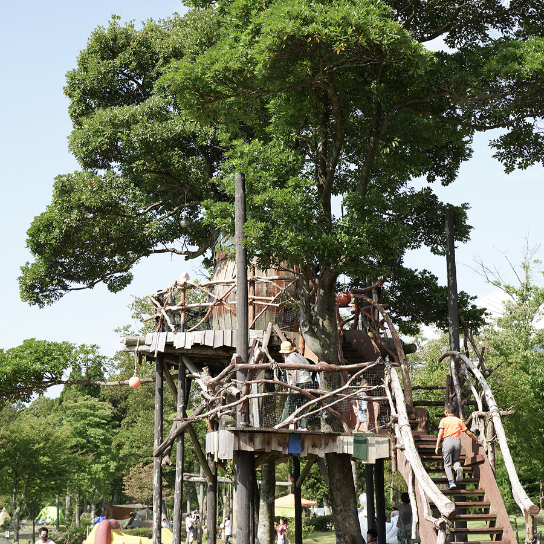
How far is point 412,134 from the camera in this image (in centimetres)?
1315

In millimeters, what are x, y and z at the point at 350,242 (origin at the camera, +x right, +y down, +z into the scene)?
(1358, -519, 10719)

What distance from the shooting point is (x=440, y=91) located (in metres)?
11.3

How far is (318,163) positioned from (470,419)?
19.8 ft

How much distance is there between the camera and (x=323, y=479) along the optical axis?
29.0m

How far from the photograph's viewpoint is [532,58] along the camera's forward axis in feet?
32.6

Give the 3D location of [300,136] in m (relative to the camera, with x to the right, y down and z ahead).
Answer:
(0.60, -2.81, 12.85)

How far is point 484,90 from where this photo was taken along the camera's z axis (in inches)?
430

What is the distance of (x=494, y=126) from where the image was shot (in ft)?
38.3

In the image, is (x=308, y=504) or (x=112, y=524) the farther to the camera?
(x=308, y=504)

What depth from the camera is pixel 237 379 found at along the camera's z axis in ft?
33.1

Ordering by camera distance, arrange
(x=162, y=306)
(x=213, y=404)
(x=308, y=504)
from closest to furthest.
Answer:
(x=213, y=404) → (x=162, y=306) → (x=308, y=504)

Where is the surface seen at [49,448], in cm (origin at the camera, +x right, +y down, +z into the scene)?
(-1191, 948, 3312)

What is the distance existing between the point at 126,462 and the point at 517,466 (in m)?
28.8

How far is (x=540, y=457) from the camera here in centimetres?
1886

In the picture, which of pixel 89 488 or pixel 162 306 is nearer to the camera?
pixel 162 306

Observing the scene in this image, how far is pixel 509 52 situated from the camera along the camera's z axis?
10.5 meters

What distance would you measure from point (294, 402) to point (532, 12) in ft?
28.5

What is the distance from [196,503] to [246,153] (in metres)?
45.7

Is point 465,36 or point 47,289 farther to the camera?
point 47,289

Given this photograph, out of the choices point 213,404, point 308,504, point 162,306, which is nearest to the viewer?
point 213,404

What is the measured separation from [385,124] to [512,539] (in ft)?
24.3

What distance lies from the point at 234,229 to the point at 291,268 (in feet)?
10.2
